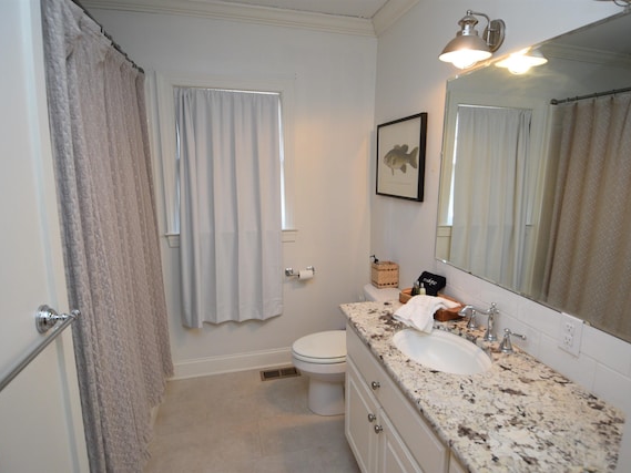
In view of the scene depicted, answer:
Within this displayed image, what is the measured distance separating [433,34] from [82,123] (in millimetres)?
1755

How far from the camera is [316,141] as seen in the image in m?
2.79

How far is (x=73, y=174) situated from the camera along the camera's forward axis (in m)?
1.29

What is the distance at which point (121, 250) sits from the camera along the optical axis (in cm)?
174

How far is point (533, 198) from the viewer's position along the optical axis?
53.4 inches

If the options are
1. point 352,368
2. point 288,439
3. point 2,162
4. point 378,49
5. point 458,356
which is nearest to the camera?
point 2,162

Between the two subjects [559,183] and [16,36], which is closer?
[16,36]

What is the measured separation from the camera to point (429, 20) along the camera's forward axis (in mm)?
1999

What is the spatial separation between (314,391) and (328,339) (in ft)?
1.14

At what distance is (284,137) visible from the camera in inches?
107

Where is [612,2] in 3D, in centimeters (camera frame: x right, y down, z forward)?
(87, -69, 104)

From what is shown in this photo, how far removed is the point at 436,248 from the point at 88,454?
5.94 feet

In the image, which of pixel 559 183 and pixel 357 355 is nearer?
pixel 559 183

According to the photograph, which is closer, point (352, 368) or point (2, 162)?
point (2, 162)

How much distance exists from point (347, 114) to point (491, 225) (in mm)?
1582

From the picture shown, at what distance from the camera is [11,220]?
3.21 feet

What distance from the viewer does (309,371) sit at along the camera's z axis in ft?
7.34

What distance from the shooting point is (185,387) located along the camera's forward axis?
273cm

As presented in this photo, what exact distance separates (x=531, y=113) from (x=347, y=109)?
162cm

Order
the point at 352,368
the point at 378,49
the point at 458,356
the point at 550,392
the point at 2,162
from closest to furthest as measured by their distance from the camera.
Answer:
1. the point at 2,162
2. the point at 550,392
3. the point at 458,356
4. the point at 352,368
5. the point at 378,49

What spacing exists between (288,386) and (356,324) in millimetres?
1296

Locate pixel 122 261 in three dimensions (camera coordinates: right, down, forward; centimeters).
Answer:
(-90, 12, 174)

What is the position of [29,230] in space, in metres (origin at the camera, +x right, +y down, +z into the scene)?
(-0.80, -0.02, 1.05)
